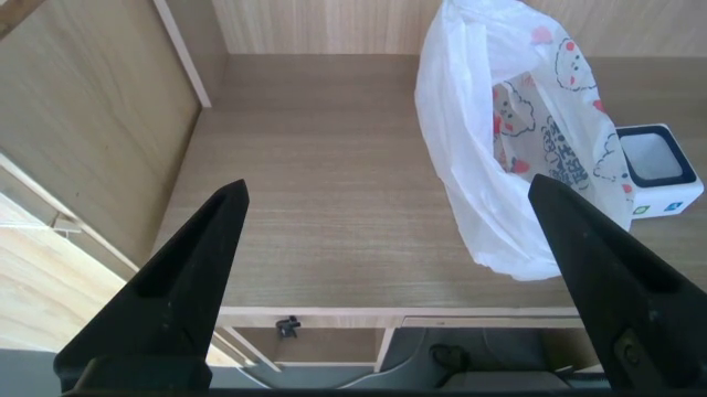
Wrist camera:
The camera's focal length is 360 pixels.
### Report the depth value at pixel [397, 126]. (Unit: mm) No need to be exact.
The distance from the camera to pixel [397, 126] is 573 millimeters.

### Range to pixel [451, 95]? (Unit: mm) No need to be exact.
The camera sees pixel [451, 95] at a depth of 404 millimeters.

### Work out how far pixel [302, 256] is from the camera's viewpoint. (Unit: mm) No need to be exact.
The picture puts pixel [302, 256] at a depth of 449 millimeters.

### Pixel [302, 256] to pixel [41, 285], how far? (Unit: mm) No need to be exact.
Measured point to point, pixel [302, 256] and pixel [41, 285] are 356 millimeters apart.

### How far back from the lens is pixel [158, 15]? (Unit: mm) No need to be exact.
The estimated depth of pixel [158, 15] from the camera is 478 millimeters.

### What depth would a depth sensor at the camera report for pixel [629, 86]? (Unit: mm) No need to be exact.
In camera coordinates, pixel [629, 86] has a depth of 636 millimeters.

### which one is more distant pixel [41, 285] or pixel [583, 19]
Of pixel [41, 285] and pixel [583, 19], the more distant from the viewpoint is pixel [583, 19].

